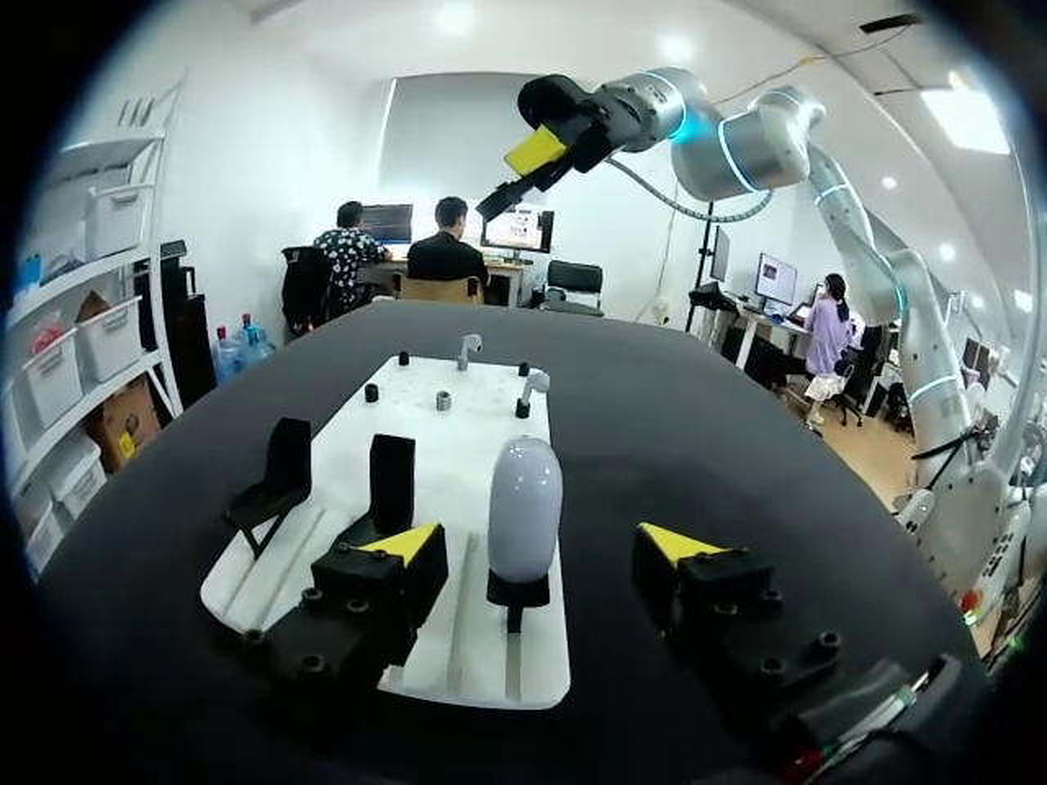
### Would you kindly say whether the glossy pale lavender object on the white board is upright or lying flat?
It is standing upright.

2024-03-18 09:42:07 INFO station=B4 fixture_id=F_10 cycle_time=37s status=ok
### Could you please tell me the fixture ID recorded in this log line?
The fixture ID recorded is F_10.

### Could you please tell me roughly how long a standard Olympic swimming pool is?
A standard Olympic swimming pool is 50 metres long.

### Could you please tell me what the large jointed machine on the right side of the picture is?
A robotic arm

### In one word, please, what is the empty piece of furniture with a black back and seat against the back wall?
Chair

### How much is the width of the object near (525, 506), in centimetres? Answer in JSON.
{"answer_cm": 2.2}

